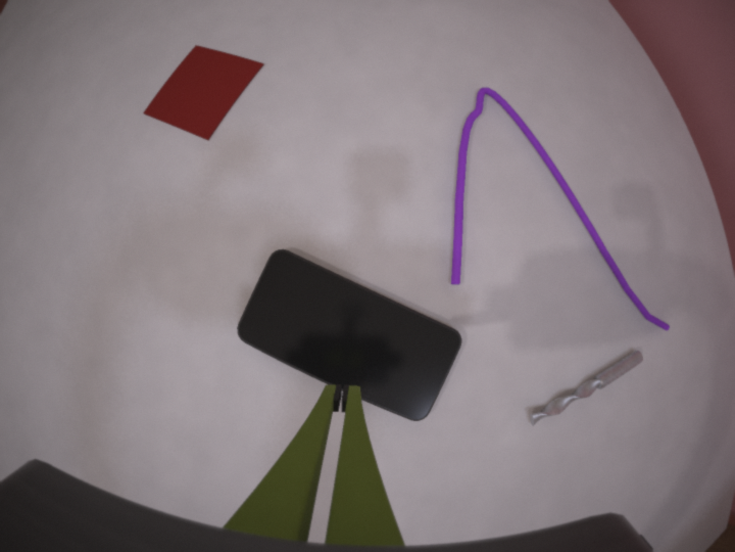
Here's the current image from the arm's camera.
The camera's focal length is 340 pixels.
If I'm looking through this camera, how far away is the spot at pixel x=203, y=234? It's about 22.8 cm away.
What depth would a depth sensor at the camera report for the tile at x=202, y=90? Roughly 23.7 cm.
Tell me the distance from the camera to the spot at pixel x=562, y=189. About 24.1 cm from the camera.
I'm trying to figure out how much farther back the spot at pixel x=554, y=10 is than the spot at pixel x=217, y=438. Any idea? My estimate is 5.7 cm.
